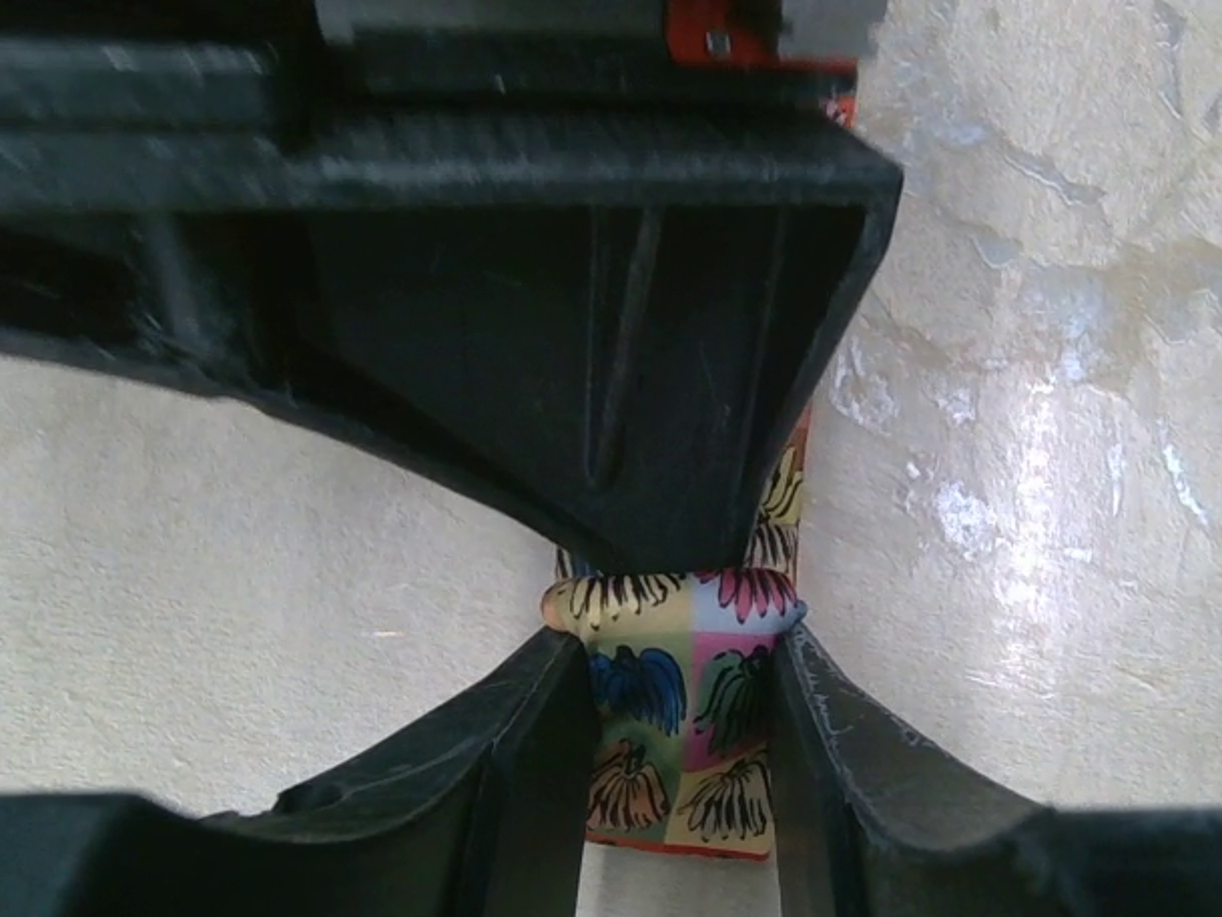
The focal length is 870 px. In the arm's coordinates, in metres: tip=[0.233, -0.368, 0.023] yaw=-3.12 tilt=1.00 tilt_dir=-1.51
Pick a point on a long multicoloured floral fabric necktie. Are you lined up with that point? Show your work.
Long multicoloured floral fabric necktie: at (675, 631)
Spot straight below the gripper: (682, 627)
Error right in the picture ≈ 0.001 m
Error up in the picture ≈ -0.001 m
Picture right, in the arm's axes = (cos(yaw), sin(yaw)) = (cos(-3.12), sin(-3.12)) = (-1.000, -0.022)
Picture up, in the arm's axes = (-sin(yaw), cos(yaw)) = (0.022, -1.000)
Move = error right * picture right + error up * picture up = 0.001 * (-1.000, -0.022) + (-0.001) * (0.022, -1.000) = (-0.001, 0.001) m
New position = tip + move = (0.233, -0.368) + (-0.001, 0.001) = (0.232, -0.367) m
Length of the move = sqrt((-0.001)^2 + 0.001^2) = 0.001 m
Lined up (within 0.02 m)? 0.001 < 0.02, so yes
